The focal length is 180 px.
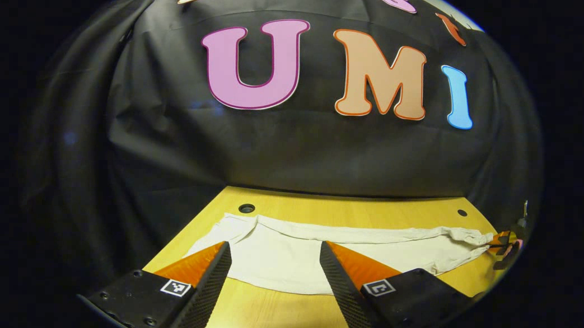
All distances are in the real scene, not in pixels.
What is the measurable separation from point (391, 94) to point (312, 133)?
26.4 centimetres

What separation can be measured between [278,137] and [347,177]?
0.841 ft

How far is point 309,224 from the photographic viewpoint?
462 mm

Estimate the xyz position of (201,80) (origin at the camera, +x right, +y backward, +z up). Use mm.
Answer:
(-261, -426, 285)

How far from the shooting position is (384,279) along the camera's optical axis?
0.078m

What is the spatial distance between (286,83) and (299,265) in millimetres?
489

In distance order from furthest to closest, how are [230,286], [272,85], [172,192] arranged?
[172,192], [272,85], [230,286]

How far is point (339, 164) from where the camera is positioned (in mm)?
526

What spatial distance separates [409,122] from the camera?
435 millimetres

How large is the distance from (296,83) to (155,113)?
1.573ft

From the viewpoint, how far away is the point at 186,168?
57.8 centimetres

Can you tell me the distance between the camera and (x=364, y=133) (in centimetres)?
46.9

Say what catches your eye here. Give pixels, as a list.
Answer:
- wooden table (278, 327)

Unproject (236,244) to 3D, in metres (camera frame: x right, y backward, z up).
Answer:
(-0.132, -0.377, -0.221)

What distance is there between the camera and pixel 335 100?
1.424 ft

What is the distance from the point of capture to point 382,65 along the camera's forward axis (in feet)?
1.199

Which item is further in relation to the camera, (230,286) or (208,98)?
(208,98)

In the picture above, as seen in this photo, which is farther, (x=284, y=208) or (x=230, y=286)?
(x=284, y=208)
